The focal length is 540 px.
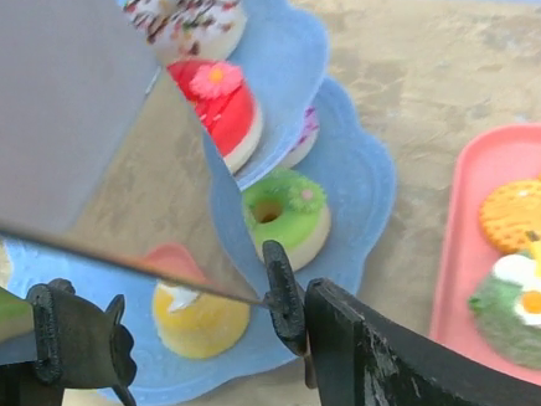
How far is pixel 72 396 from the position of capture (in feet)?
0.97

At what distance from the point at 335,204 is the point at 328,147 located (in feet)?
0.15

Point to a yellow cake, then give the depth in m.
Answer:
[200, 318], 0.274 m

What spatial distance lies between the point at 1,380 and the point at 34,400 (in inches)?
0.74

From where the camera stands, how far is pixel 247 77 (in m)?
0.27

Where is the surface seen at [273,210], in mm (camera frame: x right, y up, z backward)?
(1, -5, -311)

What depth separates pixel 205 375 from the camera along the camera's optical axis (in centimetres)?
27.8

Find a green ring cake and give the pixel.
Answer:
(284, 210)

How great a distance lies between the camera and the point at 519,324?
0.25 meters

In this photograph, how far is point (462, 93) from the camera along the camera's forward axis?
372 millimetres

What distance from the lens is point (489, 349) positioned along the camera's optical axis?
27.0 cm

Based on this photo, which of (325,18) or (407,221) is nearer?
(407,221)

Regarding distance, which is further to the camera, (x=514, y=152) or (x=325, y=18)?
(x=325, y=18)

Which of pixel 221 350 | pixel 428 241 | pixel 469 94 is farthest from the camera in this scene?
pixel 469 94

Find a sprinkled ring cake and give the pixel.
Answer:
(194, 4)

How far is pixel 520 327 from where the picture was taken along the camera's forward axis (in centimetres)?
24.9

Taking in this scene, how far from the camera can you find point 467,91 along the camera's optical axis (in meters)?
0.37

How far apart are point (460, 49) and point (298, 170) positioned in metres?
0.15

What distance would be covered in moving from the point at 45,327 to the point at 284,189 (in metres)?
0.21

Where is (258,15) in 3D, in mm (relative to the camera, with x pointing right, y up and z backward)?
(-7, 96, -284)

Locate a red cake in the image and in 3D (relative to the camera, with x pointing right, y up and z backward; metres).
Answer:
(221, 107), at (-0.021, 0.039, -0.221)
